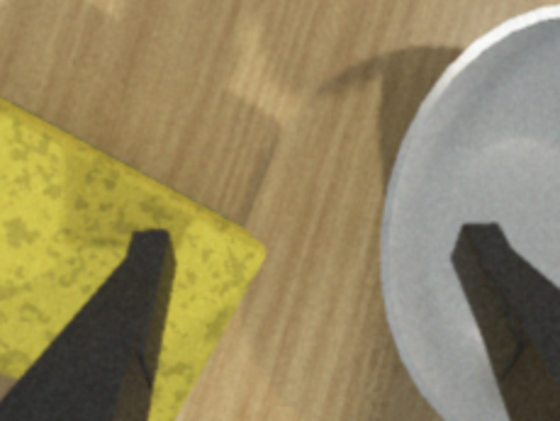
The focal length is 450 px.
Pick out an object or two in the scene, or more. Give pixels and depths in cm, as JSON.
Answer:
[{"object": "sponge", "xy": [28, 244], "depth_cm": 11.2}]

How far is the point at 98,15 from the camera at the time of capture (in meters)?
0.137

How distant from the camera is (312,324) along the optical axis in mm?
176

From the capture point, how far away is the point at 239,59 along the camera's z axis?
0.152 metres

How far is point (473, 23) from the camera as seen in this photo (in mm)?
176

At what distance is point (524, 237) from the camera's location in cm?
19.3

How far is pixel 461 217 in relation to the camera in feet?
0.600

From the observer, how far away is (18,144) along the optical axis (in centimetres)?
10.8
